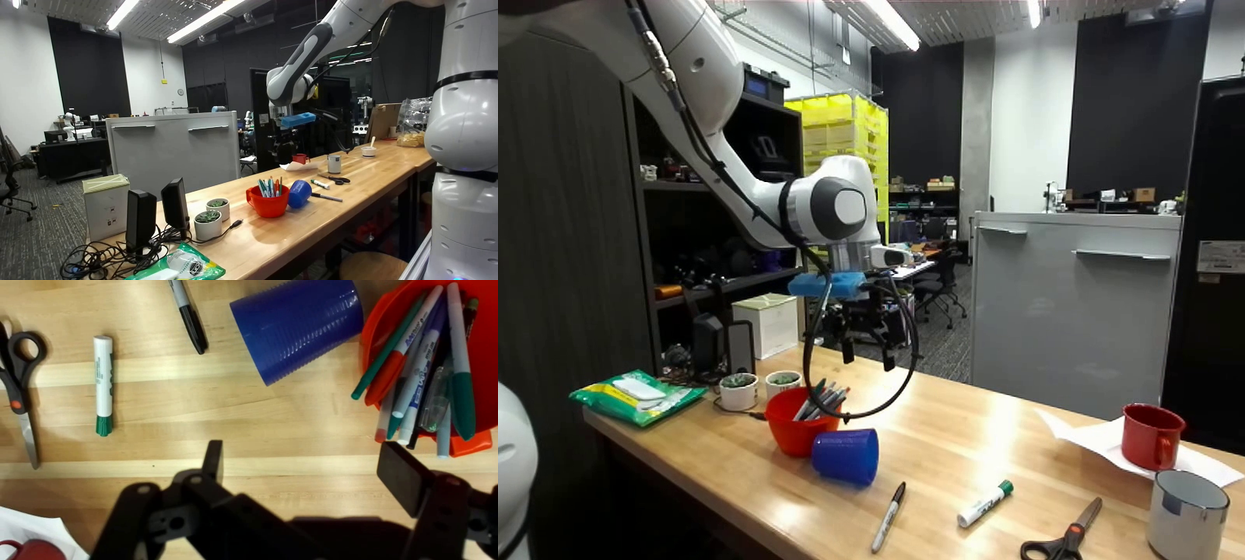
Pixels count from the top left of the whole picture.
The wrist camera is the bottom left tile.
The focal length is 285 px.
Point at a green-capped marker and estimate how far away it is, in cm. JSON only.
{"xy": [103, 383], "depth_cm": 31.8}
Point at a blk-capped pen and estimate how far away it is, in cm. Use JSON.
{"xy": [188, 318], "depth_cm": 28.8}
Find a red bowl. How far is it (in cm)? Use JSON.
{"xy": [482, 377], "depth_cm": 25.6}
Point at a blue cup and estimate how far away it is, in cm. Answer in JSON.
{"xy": [298, 327], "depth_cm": 22.7}
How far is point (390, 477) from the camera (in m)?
0.147
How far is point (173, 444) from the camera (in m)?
0.357
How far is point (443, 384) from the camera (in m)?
0.229
